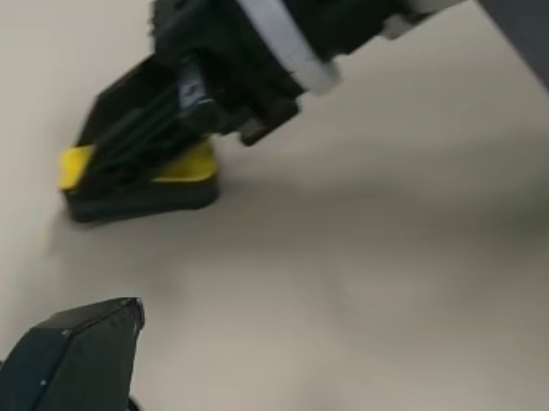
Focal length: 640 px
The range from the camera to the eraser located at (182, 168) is 287 millimetres.
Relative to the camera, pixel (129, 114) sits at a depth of 271 millimetres.
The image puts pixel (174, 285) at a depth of 261 millimetres.
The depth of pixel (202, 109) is 237 millimetres.
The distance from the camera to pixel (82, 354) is 76 millimetres.
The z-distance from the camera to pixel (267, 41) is 238 millimetres.
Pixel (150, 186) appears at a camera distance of 282 millimetres.
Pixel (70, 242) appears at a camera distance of 285 millimetres.
